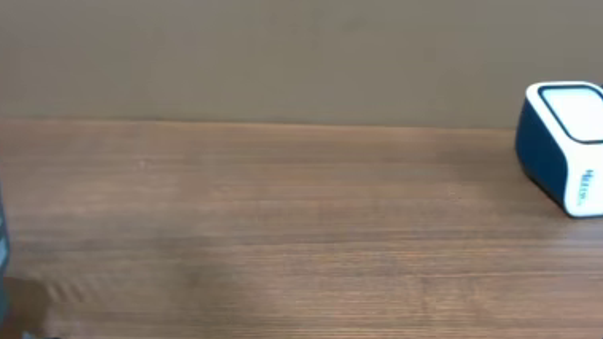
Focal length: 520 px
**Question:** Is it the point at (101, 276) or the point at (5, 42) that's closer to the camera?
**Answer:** the point at (101, 276)

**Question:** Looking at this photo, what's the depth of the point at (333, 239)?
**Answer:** about 424 mm

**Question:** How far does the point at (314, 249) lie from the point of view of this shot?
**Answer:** about 413 mm

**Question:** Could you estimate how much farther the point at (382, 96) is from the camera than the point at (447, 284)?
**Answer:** about 242 mm

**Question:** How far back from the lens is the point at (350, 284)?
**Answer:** about 376 mm

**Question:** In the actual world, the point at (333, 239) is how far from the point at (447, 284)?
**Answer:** about 100 mm

